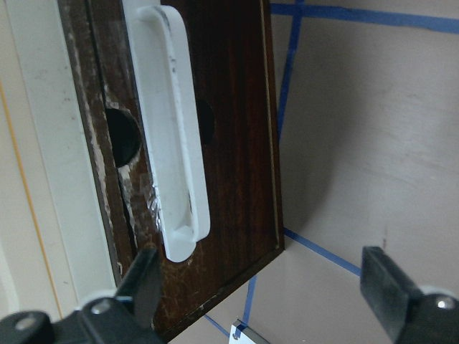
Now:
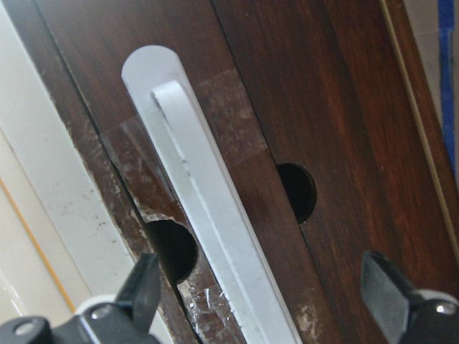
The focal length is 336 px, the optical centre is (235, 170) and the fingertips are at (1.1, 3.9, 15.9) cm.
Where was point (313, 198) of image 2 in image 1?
[212, 130]
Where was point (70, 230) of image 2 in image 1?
[41, 95]
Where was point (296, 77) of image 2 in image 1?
[216, 46]
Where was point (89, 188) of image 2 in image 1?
[64, 64]
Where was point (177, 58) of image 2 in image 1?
out of view
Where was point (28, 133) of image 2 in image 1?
out of view
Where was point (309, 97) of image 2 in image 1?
[220, 61]
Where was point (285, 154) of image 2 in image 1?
[202, 94]
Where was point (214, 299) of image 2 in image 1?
[145, 184]
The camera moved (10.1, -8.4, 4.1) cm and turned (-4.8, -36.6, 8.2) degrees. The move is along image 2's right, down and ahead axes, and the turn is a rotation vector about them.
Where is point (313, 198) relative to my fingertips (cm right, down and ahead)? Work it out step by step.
Same point in image 1: (212, 130)
Lens distortion: small
Corrected for the turn = (212, 130) rotated by (4.8, 36.6, -8.2) degrees = (442, 77)
Parallax in x = 442 - 313 = 129 px
Pixels from centre = 442 - 235 = 207 px
Depth = (focal length × move right - pixels from centre × move ahead) / parallax = (336 × 10.1 - 207 × 4.1) / 129 = (3393.6 - 848.7) / 129 = 2544.9 / 129 = 19.7 cm
Right of the camera = (x - centre x) × depth / focal length = (313 - 235) × 19.7 / 336 = 4.6 cm
Down from the camera = (y - centre y) × depth / focal length = (198 - 170) × 19.7 / 336 = 1.6 cm
Offset = (right, down, depth) - fingertips = (4.6, 1.6, 19.7) - (1.1, 3.9, 15.9) = (3.5, -2.3, 3.8) cm
Between the fingers? no
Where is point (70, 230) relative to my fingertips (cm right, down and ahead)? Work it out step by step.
Same point in image 1: (41, 95)
Lens distortion: small
Corrected for the turn = (41, 95) rotated by (4.8, 36.6, -8.2) degrees = (263, 87)
Parallax in x = 263 - 70 = 193 px
Pixels from centre = 263 - 235 = 28 px
Depth = (focal length × move right - pixels from centre × move ahead) / parallax = (336 × 10.1 - 28 × 4.1) / 193 = (3393.6 - 114.8) / 193 = 3278.8 / 193 = 17.0 cm
Right of the camera = (x - centre x) × depth / focal length = (70 - 235) × 17.0 / 336 = -8.3 cm
Down from the camera = (y - centre y) × depth / focal length = (230 - 170) × 17.0 / 336 = 3.0 cm
Offset = (right, down, depth) - fingertips = (-8.3, 3.0, 17.0) - (1.1, 3.9, 15.9) = (-9.4, -0.9, 1.1) cm
Between the fingers? no
